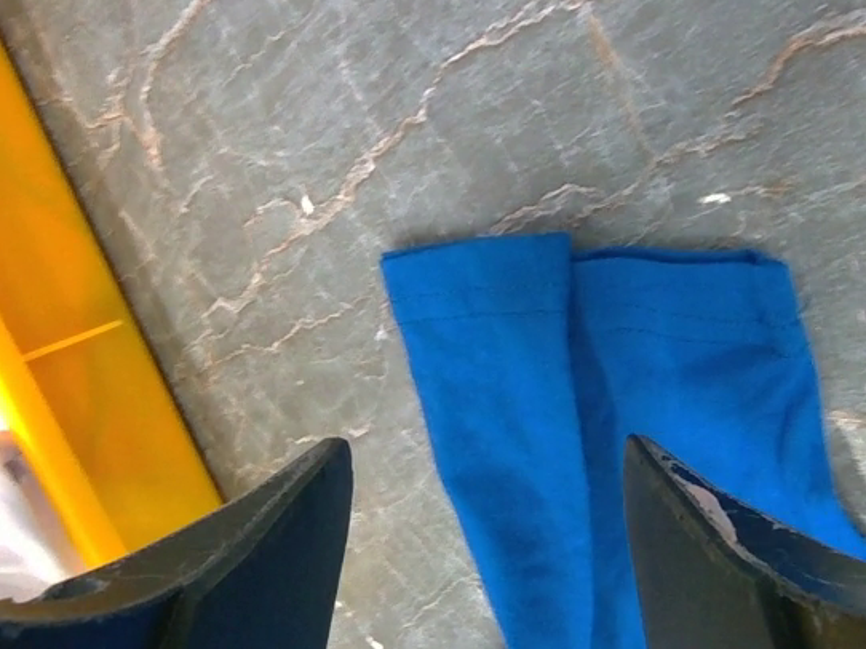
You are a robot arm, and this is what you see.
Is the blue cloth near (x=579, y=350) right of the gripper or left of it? right
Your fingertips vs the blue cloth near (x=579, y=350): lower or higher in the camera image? In the camera image, the fingertips appear lower than the blue cloth near (x=579, y=350).
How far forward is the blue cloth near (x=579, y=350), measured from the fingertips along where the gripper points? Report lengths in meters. About 0.030 m along the axis.
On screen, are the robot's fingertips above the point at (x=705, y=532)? Yes.
